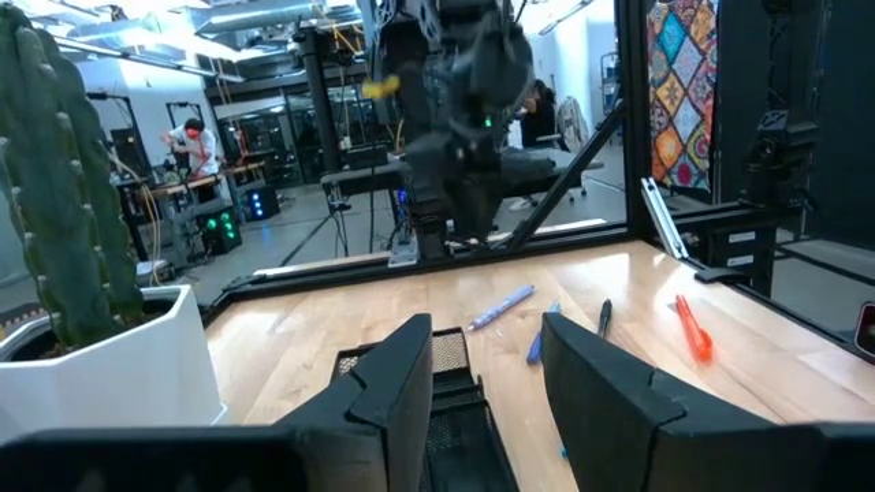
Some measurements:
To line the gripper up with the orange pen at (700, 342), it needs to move 240 mm right.
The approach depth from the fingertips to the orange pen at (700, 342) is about 275 mm.
